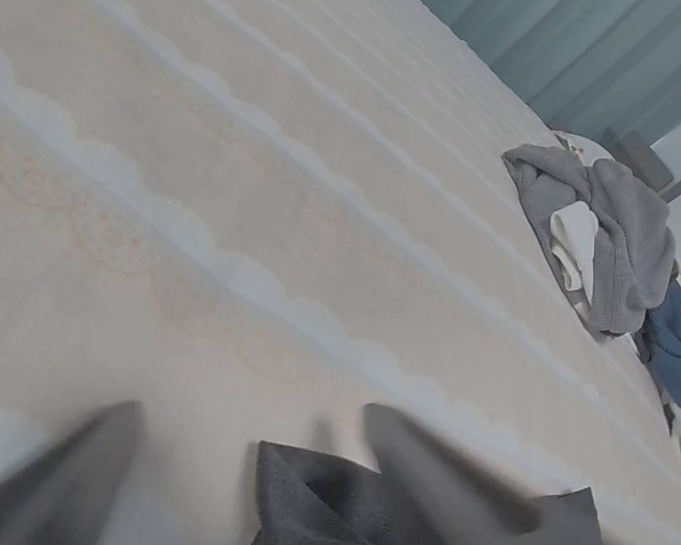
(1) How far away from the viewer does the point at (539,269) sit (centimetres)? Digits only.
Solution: 33.6
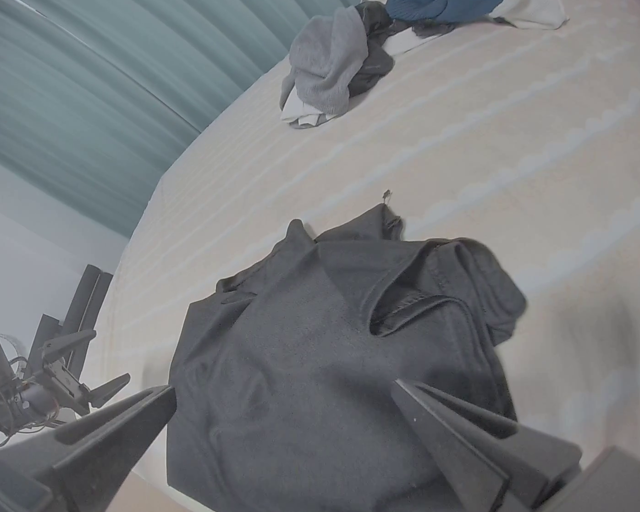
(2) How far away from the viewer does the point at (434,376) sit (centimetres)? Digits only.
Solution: 12.0
